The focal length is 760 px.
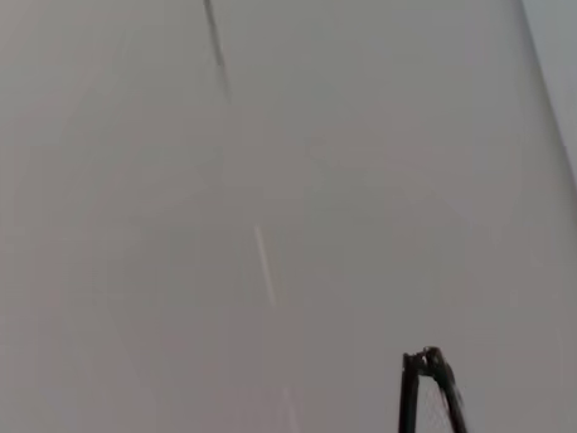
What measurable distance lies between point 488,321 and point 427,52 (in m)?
0.345

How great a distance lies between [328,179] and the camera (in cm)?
92.3

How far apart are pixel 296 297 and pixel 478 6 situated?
0.444 meters

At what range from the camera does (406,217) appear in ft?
3.035

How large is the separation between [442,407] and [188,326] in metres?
0.309

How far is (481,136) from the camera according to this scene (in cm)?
95.4

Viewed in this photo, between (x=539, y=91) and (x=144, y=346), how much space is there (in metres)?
0.582

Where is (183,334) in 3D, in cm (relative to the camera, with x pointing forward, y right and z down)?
(86.8, -11.9, 13.3)

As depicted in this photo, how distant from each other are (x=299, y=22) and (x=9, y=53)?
0.344m

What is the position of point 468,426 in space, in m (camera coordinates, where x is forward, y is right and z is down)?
(0.885, 0.208, 0.243)

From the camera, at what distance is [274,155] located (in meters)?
0.920

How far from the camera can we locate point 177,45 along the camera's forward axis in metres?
0.928

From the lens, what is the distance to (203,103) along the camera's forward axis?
92.0 centimetres

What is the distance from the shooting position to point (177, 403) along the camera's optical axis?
853 millimetres

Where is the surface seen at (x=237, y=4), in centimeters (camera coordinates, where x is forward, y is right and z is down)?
(94.6, -6.3, -26.3)

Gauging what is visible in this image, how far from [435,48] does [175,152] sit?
0.354 meters

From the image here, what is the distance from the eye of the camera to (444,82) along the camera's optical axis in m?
0.960

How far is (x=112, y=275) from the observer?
87.0cm
